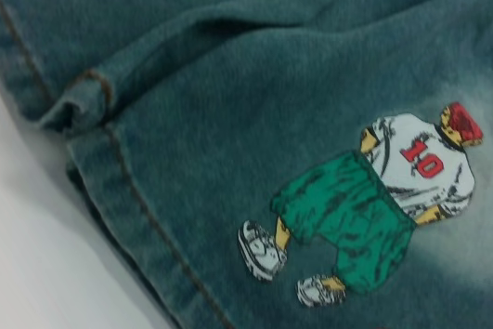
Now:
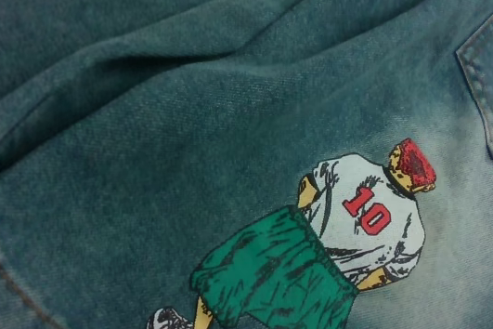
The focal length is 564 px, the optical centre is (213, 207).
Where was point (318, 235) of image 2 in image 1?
[379, 175]
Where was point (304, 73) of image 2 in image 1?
[366, 35]
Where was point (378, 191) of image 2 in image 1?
[431, 144]
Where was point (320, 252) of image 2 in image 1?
[381, 190]
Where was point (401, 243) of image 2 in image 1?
[453, 186]
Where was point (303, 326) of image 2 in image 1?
[367, 250]
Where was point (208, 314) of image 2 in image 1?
[286, 231]
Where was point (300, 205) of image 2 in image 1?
[362, 150]
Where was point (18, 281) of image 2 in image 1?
[139, 190]
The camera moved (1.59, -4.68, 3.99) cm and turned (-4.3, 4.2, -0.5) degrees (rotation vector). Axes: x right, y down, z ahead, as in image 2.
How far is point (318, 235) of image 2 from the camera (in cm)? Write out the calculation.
Same point in image 1: (379, 175)
Lens distortion: small
Without the rotation = (379, 175) rotated by (4.3, -4.2, 0.5) degrees = (336, 135)
Shift in y = 135 - 235 = -100 px
Pixels from centre = 135 - 207 = -72 px
Depth = (focal length * move down - pixels from centre * move ahead) / shift = (564 * (-4.68) - (-72) * 3.99) / (-100) = (-2639.52 - (-287.28)) / (-100) = -2352.24 / (-100) = 23.5 cm
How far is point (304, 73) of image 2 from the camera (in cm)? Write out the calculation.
Same point in image 1: (366, 35)
Lens distortion: small
Without the rotation = (366, 35) rotated by (4.3, -4.2, 0.5) degrees = (327, -8)
Shift in y = -8 - 73 = -81 px
Pixels from centre = -8 - 207 = -215 px
Depth = (focal length * move down - pixels from centre * move ahead) / shift = (564 * (-4.68) - (-215) * 3.99) / (-81) = (-2639.52 - (-857.85)) / (-81) = -1781.67 / (-81) = 22.0 cm
